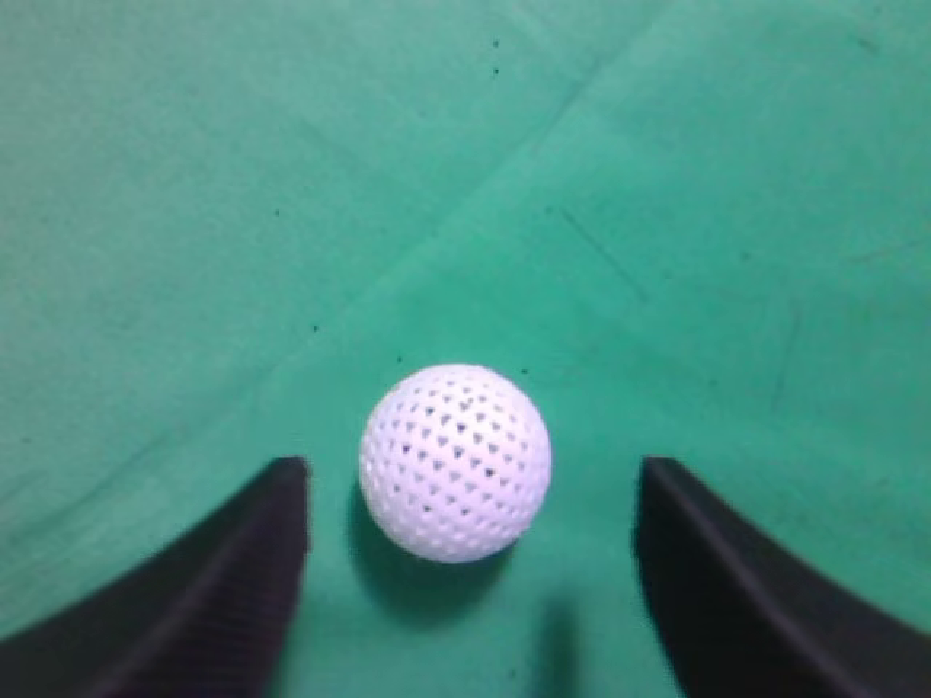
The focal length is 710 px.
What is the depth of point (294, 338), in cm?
17.0
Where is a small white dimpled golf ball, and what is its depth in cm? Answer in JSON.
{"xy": [457, 457], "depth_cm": 13.4}
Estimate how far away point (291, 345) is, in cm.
17.0
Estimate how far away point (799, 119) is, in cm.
17.7
